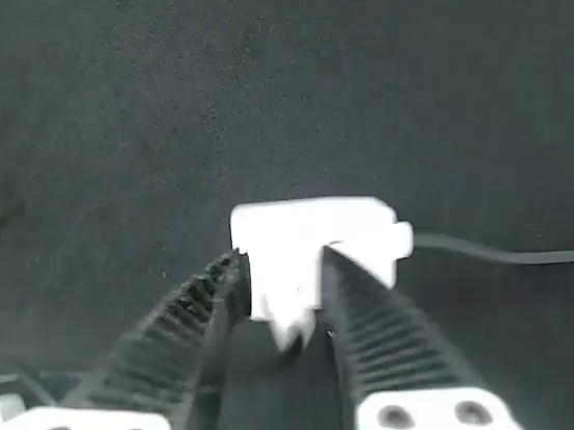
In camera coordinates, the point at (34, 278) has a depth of 18.8 cm.
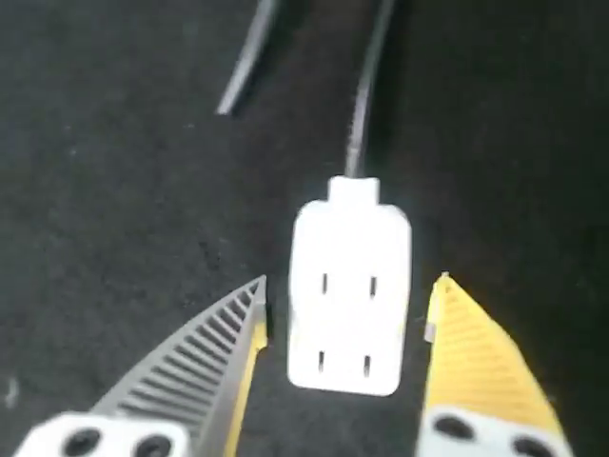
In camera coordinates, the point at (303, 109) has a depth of 12.2 cm.
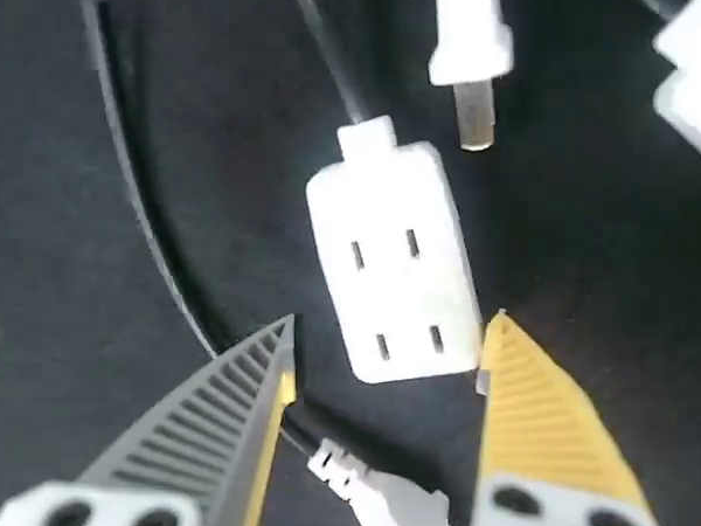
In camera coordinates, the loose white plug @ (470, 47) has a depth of 9.5 cm.
